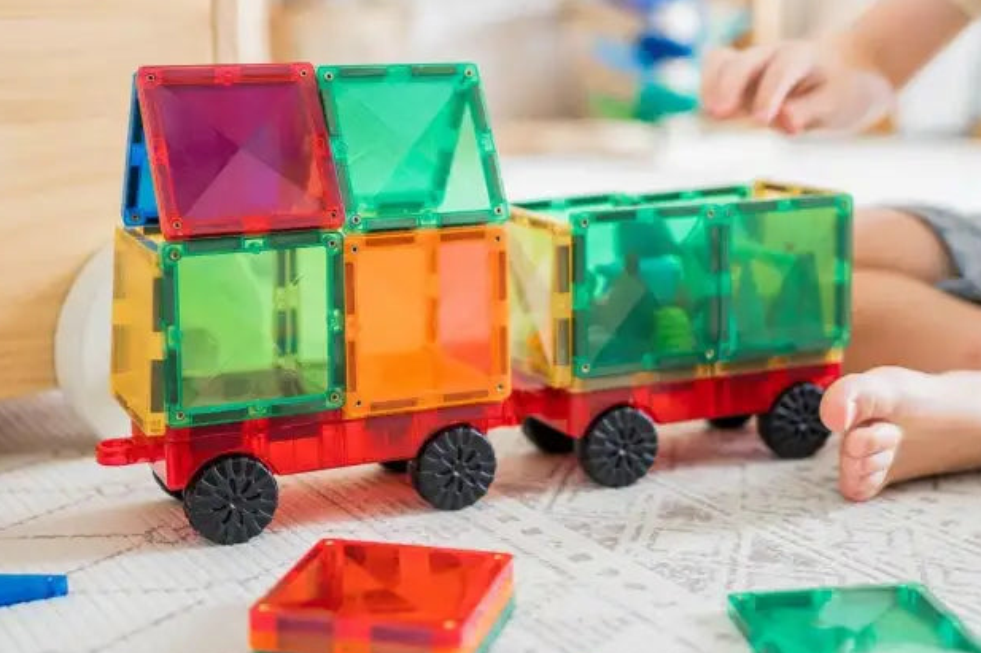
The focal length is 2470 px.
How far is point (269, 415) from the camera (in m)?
1.10
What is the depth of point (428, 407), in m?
1.12
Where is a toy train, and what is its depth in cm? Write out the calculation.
Pixel: (433, 299)
Opposite edges: (115, 274), (846, 331)
Size in pixels = sqrt((846 - 115)^2 + (331 - 274)^2) = 733 px
True size: about 33.2 cm
Depth = focal length * true size / size in pixels = 2470 * 33.2 / 733 = 111.9 cm
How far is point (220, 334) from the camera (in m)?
1.09
